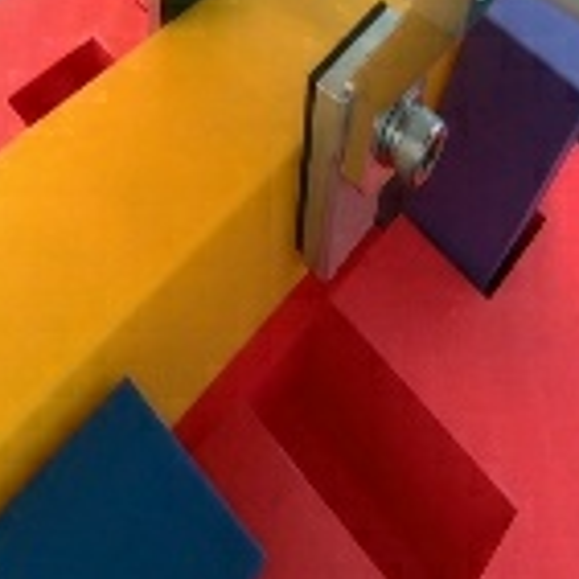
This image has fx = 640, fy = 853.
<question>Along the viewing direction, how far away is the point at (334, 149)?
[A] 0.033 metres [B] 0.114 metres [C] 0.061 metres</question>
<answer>[B] 0.114 metres</answer>
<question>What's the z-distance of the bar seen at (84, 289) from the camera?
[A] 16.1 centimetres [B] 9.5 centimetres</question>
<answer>[B] 9.5 centimetres</answer>
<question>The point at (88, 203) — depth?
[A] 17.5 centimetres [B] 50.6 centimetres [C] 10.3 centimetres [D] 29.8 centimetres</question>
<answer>[C] 10.3 centimetres</answer>
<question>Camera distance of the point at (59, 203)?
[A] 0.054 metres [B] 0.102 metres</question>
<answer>[B] 0.102 metres</answer>
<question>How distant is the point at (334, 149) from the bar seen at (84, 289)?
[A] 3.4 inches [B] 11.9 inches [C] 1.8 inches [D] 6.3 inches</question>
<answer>[C] 1.8 inches</answer>
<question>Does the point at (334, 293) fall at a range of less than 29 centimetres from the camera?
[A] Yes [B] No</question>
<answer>[A] Yes</answer>
